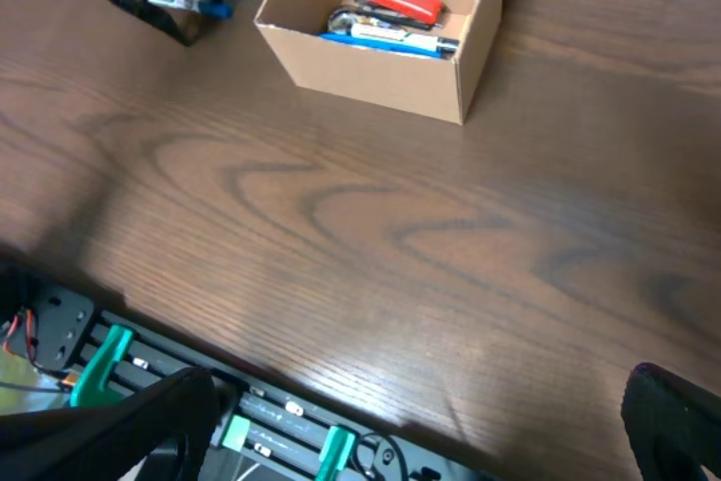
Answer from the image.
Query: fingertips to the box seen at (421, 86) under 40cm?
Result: Yep.
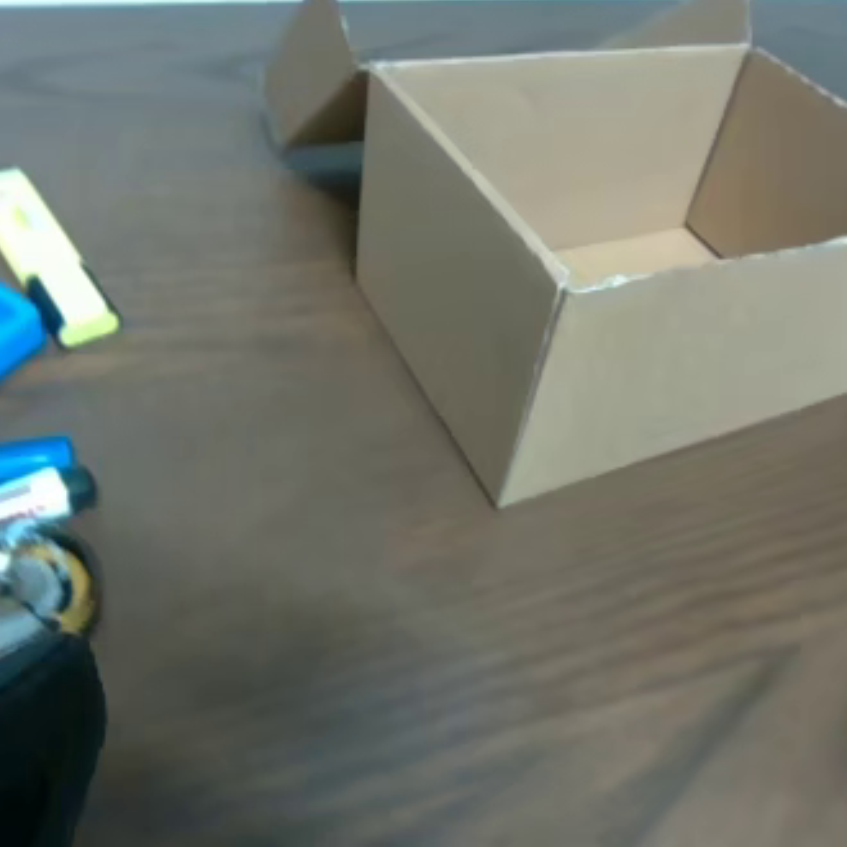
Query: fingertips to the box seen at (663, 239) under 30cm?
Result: Nope.
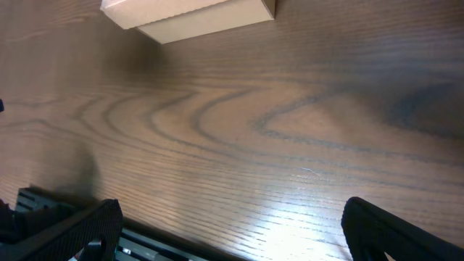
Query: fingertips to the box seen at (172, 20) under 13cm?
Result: Nope.
